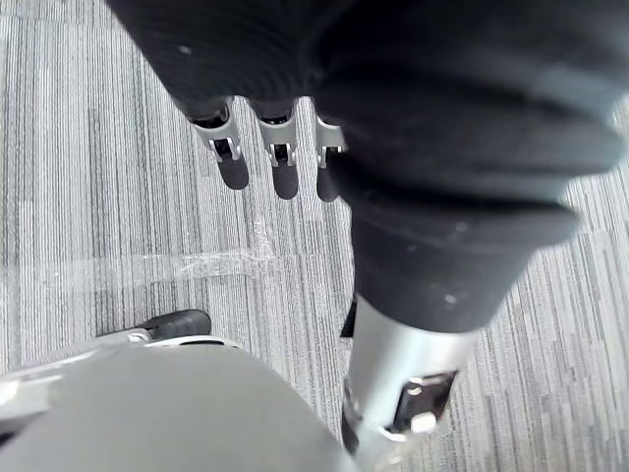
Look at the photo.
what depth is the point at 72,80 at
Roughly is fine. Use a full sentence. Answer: From the lens, the point at 72,80 is about 51 cm away.
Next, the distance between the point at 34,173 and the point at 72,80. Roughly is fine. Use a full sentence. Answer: The Euclidean distance from the point at 34,173 to the point at 72,80 measures 18 cm.
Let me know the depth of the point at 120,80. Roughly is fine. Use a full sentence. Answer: In camera coordinates, the point at 120,80 has a depth of 54 cm.
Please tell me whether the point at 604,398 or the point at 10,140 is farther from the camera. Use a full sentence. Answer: Seen from the camera, of the point at 604,398 and the point at 10,140 the further one is the point at 604,398.
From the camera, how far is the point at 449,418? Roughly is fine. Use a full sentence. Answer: The point at 449,418 appears at a camera distance of 73 cm.
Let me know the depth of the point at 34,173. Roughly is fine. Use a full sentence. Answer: The point at 34,173 is at a depth of 47 cm.
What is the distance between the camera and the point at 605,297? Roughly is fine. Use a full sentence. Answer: The point at 605,297 has a depth from the camera of 117 cm.
